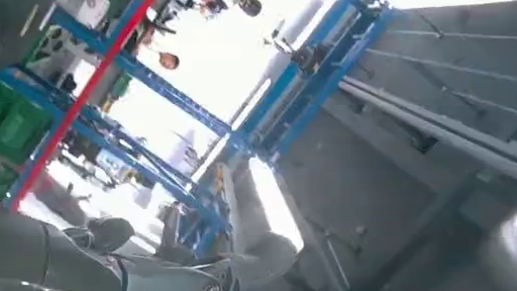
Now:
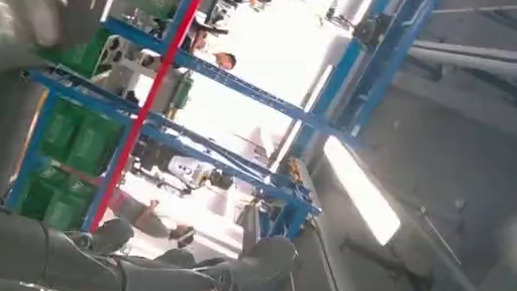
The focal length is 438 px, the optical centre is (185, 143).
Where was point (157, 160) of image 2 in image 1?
[86, 150]
